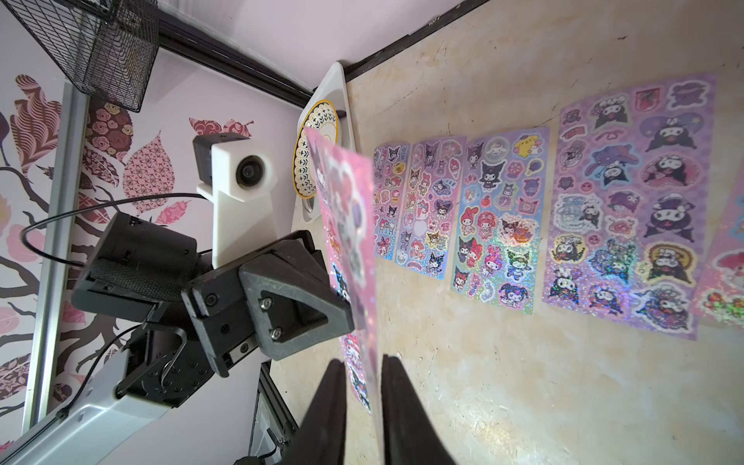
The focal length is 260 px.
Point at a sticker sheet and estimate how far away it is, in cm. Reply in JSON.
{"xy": [626, 239], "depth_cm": 19.7}
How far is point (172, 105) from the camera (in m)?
0.582
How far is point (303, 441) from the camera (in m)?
0.060
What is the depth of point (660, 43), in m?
0.197
